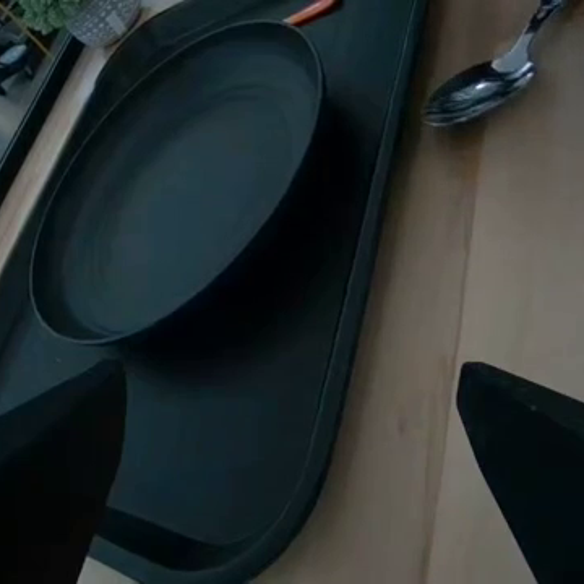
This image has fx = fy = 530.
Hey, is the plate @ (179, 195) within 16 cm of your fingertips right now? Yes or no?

No

